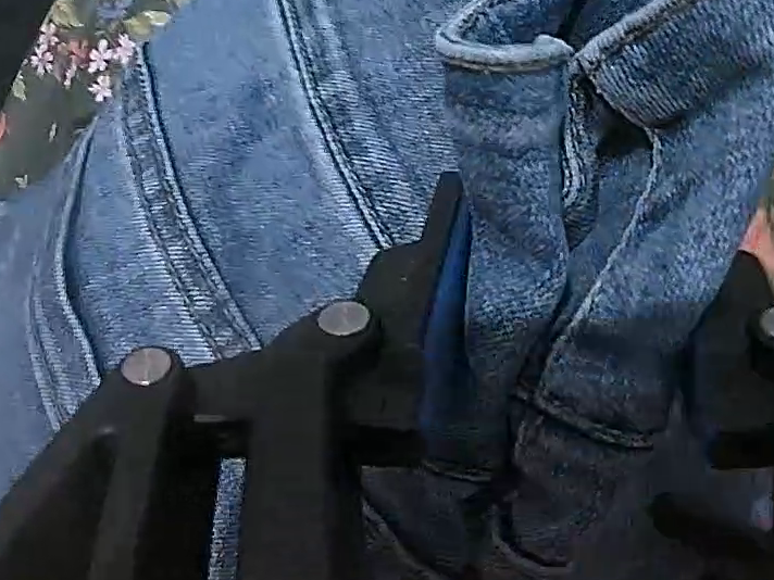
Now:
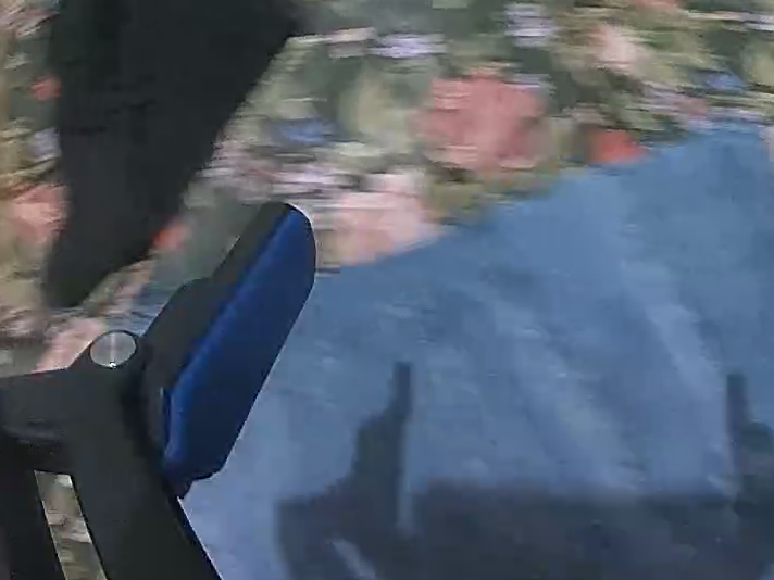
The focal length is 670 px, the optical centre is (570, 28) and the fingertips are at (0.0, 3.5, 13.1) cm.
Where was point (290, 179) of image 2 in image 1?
[95, 58]
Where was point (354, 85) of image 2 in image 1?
out of view
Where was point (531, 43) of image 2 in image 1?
out of view
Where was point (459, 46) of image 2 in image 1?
out of view
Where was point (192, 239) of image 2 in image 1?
[11, 133]
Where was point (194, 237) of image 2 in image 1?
[12, 131]
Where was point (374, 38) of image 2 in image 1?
out of view
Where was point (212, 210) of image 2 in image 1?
[27, 100]
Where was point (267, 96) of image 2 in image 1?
out of view
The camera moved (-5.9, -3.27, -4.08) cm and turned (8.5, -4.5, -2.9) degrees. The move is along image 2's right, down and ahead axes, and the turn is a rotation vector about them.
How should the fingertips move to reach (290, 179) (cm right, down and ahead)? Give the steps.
Match in image 1: (95, 58)
Lens distortion: too large to triangulate
Depth by eye ~ 30.5 cm
Right of the camera ~ -13.8 cm
Down from the camera ~ 7.5 cm
Offset = (right, down, depth) - fingertips = (-13.8, 7.5, 30.5) - (0.0, 3.5, 13.1) = (-13.8, 4.0, 17.4) cm
Between the fingers? no
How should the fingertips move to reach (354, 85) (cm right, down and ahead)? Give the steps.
Match in image 1: out of view, so can't triangulate
Depth by eye ~ 33.7 cm
Right of the camera ~ -11.3 cm
Down from the camera ~ 3.0 cm
Offset = (right, down, depth) - fingertips = (-11.3, 3.0, 33.7) - (0.0, 3.5, 13.1) = (-11.3, -0.5, 20.6) cm
Between the fingers? no
